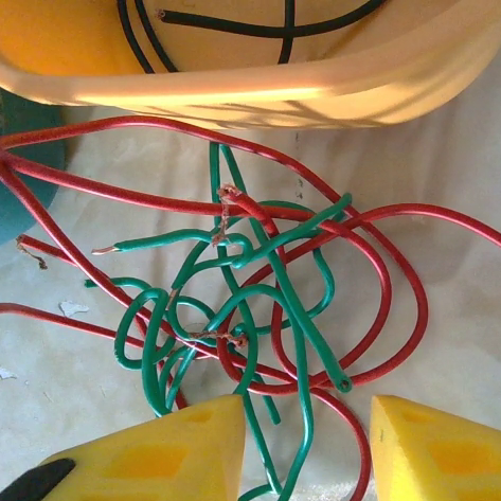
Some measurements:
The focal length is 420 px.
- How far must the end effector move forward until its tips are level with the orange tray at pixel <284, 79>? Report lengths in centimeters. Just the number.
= 1.7
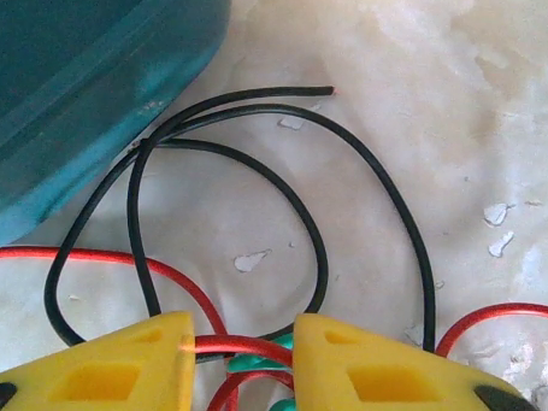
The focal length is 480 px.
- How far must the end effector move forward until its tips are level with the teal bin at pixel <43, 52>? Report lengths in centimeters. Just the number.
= 10.0
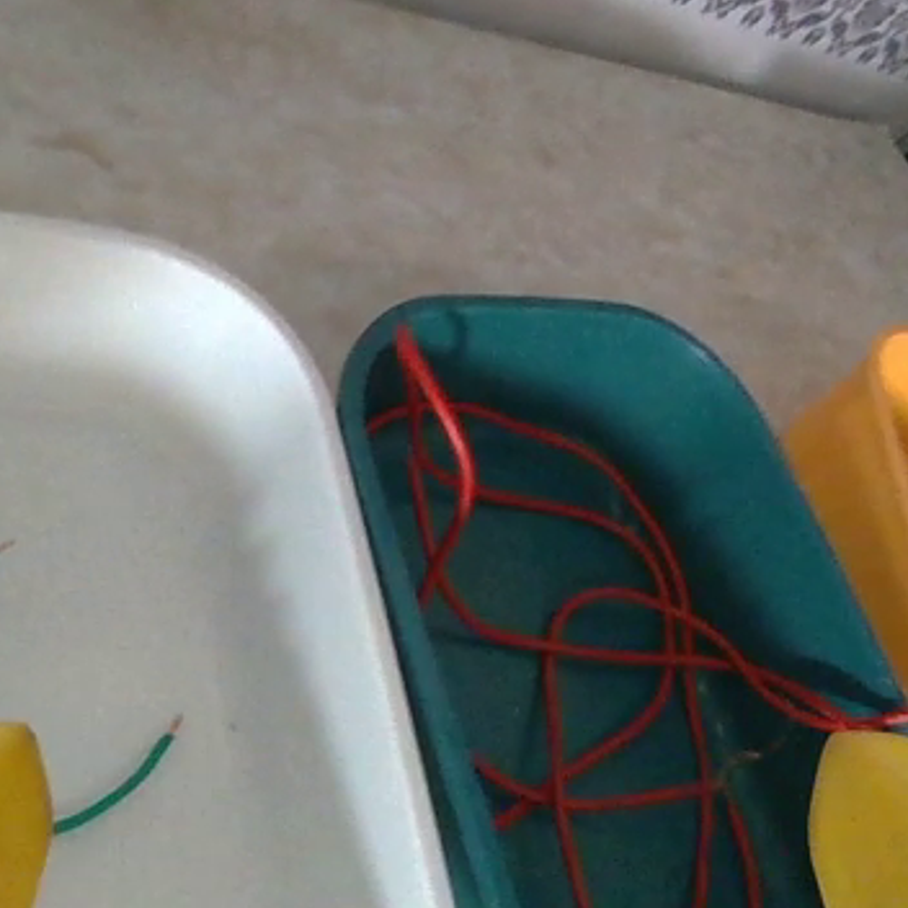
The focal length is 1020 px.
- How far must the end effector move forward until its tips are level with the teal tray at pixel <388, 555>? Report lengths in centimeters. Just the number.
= 12.9
